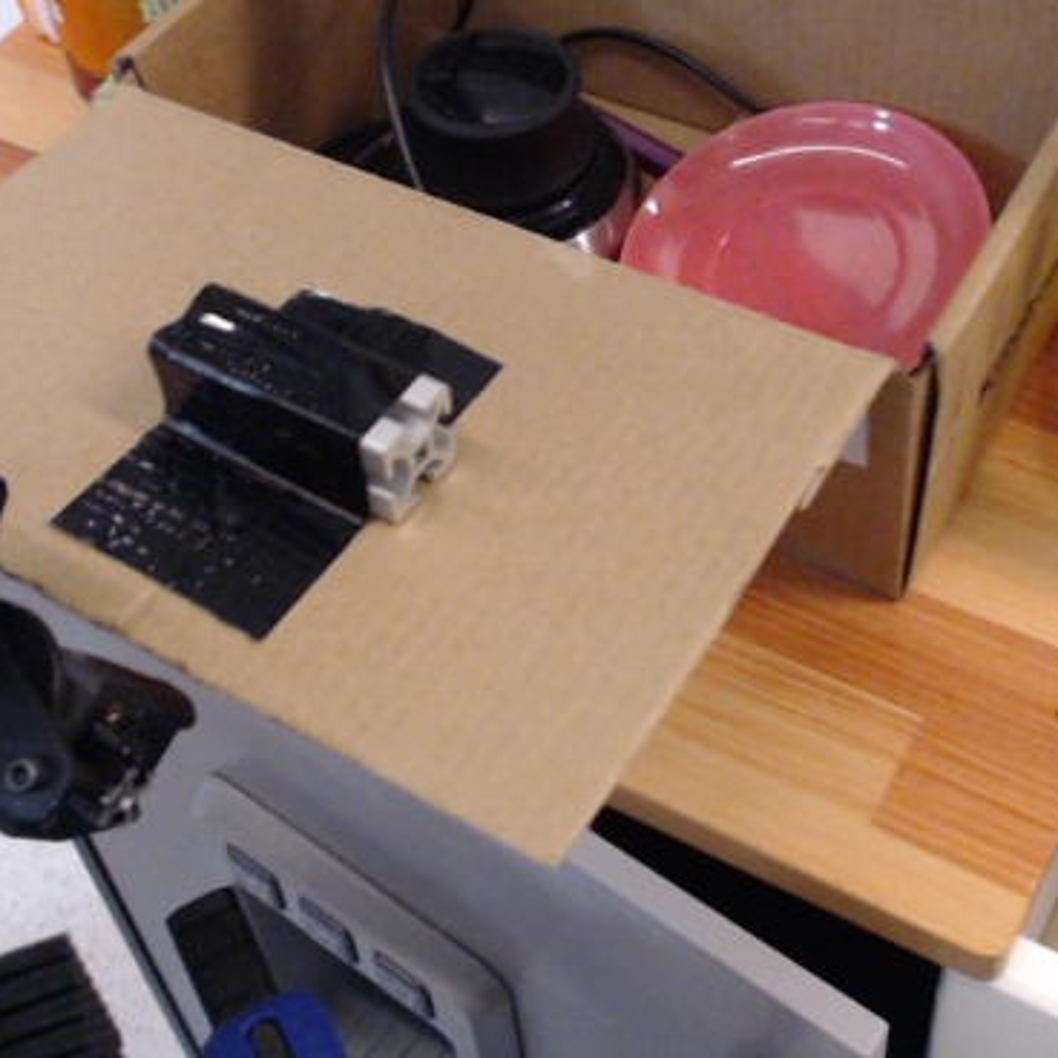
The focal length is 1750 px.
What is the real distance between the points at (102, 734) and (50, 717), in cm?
1.1
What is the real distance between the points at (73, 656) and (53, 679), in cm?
0.8
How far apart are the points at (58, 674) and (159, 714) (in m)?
0.03
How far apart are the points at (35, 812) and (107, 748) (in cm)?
1.5
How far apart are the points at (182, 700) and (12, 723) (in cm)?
5.4
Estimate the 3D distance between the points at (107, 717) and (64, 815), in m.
0.02
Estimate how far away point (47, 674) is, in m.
0.29
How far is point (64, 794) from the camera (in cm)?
28.6
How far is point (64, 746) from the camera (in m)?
0.29
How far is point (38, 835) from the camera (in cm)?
29.2
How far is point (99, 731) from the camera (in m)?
0.29
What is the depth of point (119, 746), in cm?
30.0
